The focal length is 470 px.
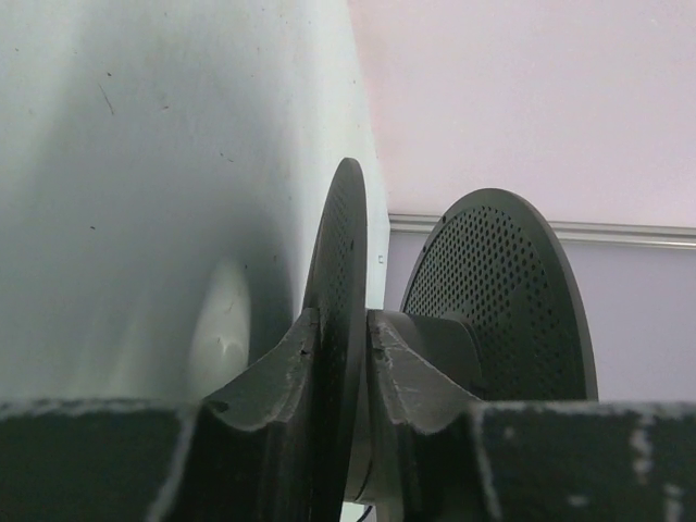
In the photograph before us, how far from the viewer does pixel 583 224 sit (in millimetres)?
854

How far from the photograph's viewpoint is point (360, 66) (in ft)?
1.649

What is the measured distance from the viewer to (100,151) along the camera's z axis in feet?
0.396

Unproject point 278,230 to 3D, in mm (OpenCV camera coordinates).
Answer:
(-39, -17, 264)

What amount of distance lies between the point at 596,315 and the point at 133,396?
0.859 metres

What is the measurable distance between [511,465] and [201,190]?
161 millimetres

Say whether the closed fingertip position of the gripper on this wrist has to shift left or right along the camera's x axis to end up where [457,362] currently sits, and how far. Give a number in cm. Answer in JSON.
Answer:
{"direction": "right", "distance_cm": 4.4}

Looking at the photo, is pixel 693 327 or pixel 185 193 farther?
pixel 693 327

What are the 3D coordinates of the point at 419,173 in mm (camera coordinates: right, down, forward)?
(111, -137, 731)

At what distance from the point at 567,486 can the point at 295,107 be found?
27.2 cm

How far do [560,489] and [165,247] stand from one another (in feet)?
0.475

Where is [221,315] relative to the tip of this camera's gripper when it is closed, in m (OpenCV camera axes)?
(-0.052, 0.004, 0.048)

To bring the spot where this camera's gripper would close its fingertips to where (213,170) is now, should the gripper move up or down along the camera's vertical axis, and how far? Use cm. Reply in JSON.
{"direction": "up", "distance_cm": 5.5}

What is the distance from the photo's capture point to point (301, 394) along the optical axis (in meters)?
0.085

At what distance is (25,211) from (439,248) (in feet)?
0.576

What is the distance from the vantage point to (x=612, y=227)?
84.4cm

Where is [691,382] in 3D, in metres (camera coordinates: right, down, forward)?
(0.578, 0.204, 0.777)

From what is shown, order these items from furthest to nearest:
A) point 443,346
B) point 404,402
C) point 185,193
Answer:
point 443,346 > point 185,193 > point 404,402

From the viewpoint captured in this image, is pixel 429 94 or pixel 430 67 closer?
pixel 430 67

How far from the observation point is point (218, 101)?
0.599ft

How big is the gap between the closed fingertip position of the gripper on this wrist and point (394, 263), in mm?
758

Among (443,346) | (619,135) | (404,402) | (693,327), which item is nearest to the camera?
(404,402)

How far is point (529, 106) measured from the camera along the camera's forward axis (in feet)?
1.780

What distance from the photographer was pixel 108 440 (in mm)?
33

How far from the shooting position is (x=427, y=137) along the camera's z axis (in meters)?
0.627

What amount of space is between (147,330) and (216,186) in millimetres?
67

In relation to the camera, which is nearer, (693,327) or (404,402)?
(404,402)
